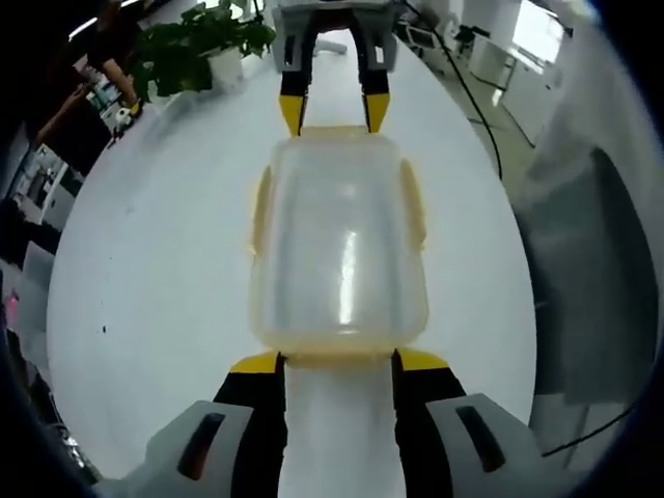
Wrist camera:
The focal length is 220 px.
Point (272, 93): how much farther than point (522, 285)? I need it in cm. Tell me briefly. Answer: 16.0 cm more distance.
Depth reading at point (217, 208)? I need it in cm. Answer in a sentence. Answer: It's 24.0 cm away.
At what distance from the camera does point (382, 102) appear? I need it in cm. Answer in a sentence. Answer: Point (382, 102) sits about 15.5 cm away.
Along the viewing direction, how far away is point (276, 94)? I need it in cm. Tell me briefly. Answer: Looks like 34.4 cm.
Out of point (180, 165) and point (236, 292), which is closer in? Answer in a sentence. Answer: That would be point (236, 292).
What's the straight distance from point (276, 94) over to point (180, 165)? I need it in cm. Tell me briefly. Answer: Close to 22.8 cm.
